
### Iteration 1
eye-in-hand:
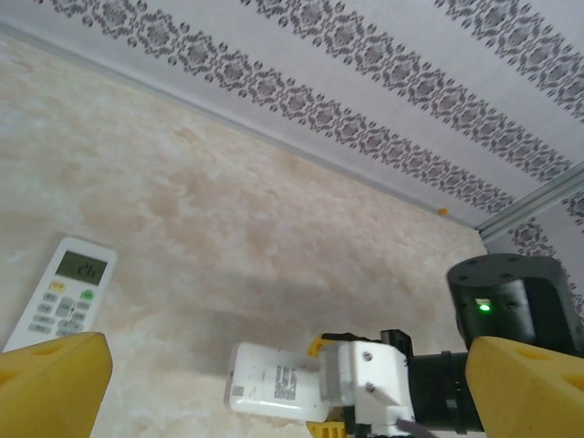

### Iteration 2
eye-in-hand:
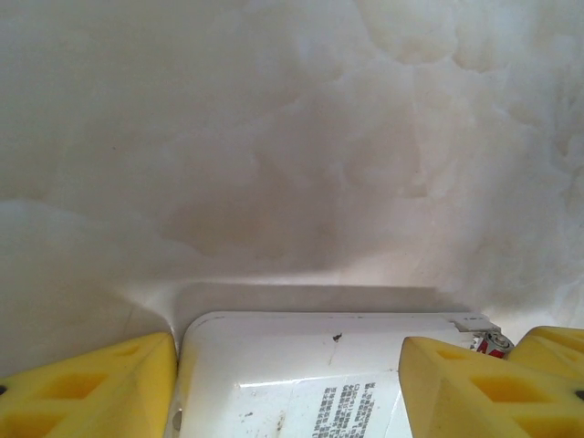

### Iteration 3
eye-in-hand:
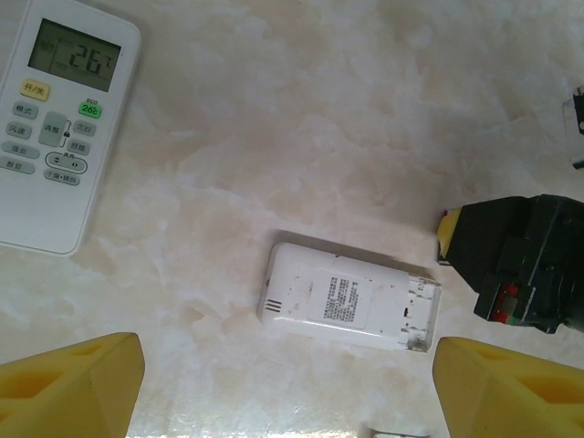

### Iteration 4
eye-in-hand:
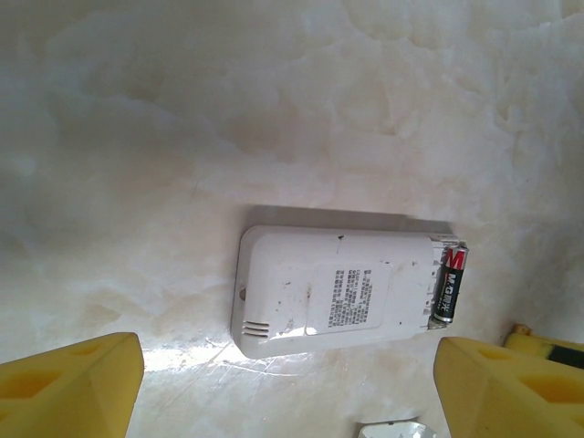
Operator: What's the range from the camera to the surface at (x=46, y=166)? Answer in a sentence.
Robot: The depth is 11.3 cm.
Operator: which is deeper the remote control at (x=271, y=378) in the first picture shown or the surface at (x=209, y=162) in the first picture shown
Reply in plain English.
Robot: Looks like the surface at (x=209, y=162) in the first picture shown.
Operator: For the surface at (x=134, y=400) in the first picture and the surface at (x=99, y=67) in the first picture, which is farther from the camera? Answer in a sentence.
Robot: That would be the surface at (x=99, y=67) in the first picture.
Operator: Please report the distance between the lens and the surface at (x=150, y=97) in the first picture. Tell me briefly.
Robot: About 53.9 cm.
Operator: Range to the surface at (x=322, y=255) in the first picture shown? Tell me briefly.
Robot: Estimated at 54.9 cm.
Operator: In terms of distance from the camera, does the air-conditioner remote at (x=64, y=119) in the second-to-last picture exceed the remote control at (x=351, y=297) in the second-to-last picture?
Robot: no
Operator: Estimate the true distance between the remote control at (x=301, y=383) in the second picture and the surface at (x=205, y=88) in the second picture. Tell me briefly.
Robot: Somewhere around 7.7 cm.
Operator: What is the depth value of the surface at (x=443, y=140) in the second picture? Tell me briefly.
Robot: 12.1 cm or so.
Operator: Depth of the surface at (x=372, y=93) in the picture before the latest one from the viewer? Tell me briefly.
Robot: Looks like 25.8 cm.
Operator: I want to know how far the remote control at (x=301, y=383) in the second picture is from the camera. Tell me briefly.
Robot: Roughly 9.4 cm.
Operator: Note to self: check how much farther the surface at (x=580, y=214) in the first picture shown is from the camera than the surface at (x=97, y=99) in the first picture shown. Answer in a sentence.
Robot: The gap is 29.2 cm.
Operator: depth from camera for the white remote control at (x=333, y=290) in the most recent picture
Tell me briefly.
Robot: Looks like 15.0 cm.
